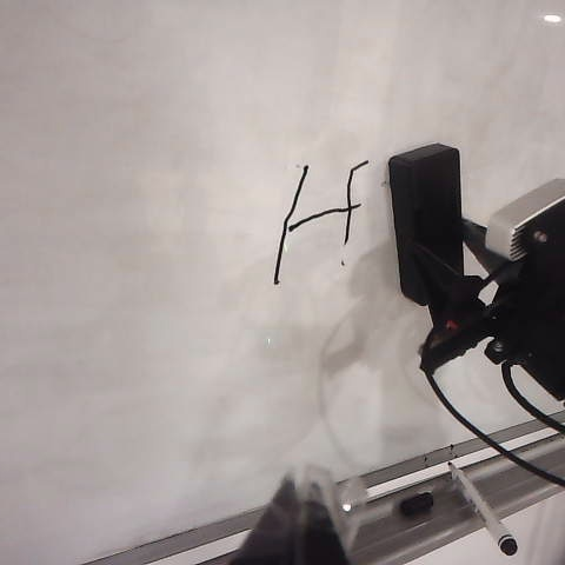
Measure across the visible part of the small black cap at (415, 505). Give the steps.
Real span ≈ 3.9 cm
Edge pixels: (398, 510), (434, 500)
Span in the image = sqrt((434 - 398)^2 + (510 - 500)^2) = 37 px
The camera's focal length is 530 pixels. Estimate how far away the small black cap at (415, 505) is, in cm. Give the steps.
Depth = focal length * real span / span in the image = 530 * 3.9 / 37 = 55.9 cm
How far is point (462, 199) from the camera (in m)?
0.47
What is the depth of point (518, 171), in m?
0.49
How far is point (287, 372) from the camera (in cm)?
42.9
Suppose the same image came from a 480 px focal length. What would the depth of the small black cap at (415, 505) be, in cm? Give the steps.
Depth = focal length * real span / span in the image = 480 * 3.9 / 37 = 50.6 cm
